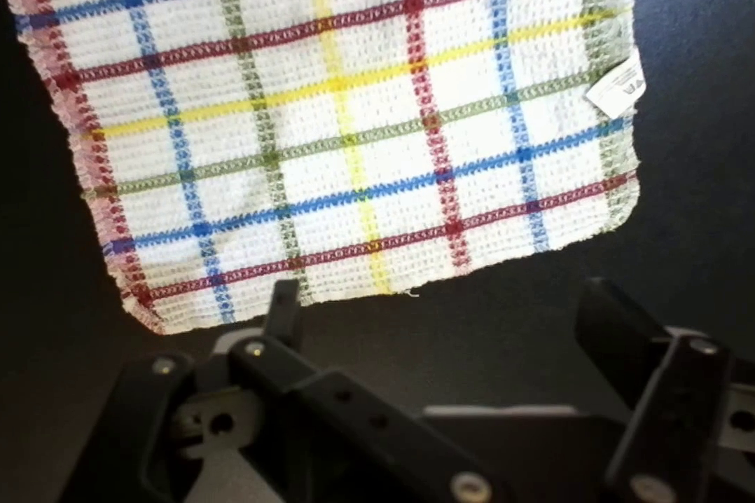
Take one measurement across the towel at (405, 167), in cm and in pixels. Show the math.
Physical size ≈ 29.0 cm
Edge pixels: (75, 167), (637, 167)
Apparent size = 637 - 75 = 562 px
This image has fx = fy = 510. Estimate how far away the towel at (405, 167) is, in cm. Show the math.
Depth = focal length × physical size / apparent size = 510 × 29.0 / 562 = 26.3 cm
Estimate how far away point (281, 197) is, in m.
0.266
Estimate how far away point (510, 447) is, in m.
0.089
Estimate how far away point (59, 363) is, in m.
0.285
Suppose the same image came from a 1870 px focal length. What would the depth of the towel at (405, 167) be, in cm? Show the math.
Depth = focal length × physical size / apparent size = 1870 × 29.0 / 562 = 96.5 cm
